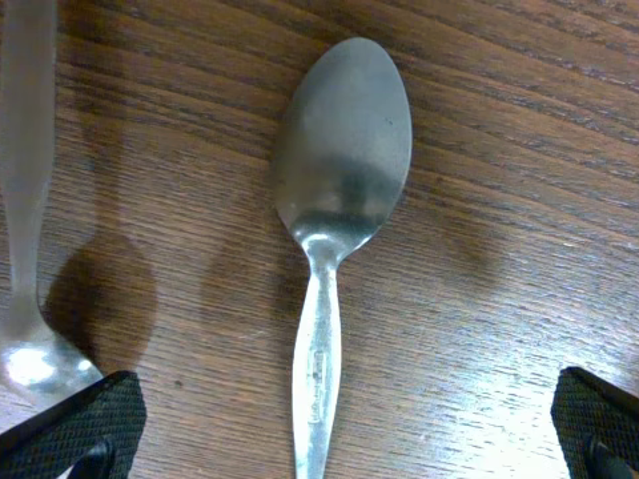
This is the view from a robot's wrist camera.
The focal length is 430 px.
The straight-line distance between the surface at (498, 329) and the surface at (450, 174) is 44 millimetres.
The z-distance from the camera to the surface at (72, 52) is 94 millimetres.
The surface at (450, 174) is at a depth of 99 millimetres.
Along the camera's viewing axis, the surface at (494, 143) is 96 millimetres out.
Seen from the camera, the surface at (478, 262) lies at a depth of 105 millimetres.
Measured from the camera, the surface at (405, 245) is 105 millimetres away.
From the lens, the surface at (503, 302) is about 108 millimetres away.
The distance from the surface at (478, 262) to the surface at (72, 52) is 103 millimetres.
